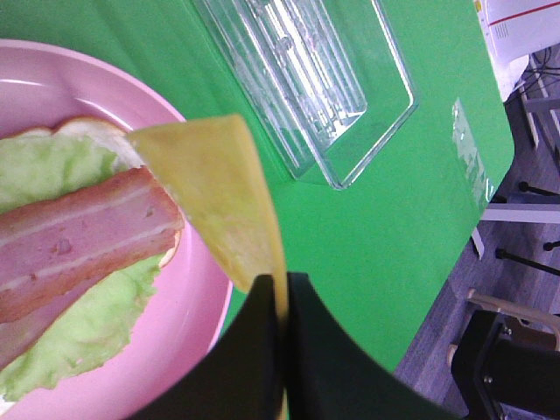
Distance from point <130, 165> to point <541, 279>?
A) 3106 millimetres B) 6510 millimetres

A

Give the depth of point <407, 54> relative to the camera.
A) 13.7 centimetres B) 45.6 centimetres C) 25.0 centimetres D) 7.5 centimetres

B

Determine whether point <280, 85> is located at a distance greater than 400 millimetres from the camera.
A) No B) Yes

A

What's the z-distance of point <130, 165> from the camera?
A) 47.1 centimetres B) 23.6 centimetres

B

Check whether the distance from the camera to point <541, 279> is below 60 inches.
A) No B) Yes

A

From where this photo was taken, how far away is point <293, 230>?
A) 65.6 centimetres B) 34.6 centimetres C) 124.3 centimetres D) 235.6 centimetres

B

